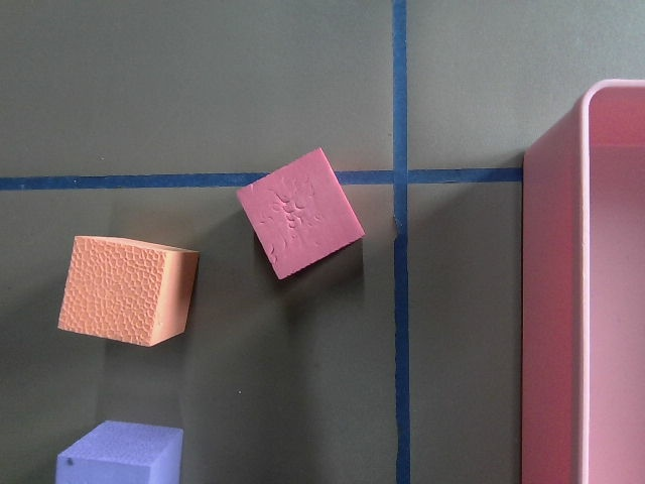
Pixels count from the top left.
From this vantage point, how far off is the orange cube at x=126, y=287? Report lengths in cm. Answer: 28.9cm.
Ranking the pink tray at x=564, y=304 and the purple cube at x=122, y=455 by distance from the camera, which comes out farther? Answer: The purple cube.
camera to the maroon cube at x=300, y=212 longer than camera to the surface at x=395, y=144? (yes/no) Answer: No.
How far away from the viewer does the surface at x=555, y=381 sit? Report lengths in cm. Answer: 27.1cm.
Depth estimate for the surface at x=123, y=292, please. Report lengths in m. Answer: 0.289m.
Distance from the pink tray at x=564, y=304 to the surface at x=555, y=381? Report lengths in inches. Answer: 1.9in.
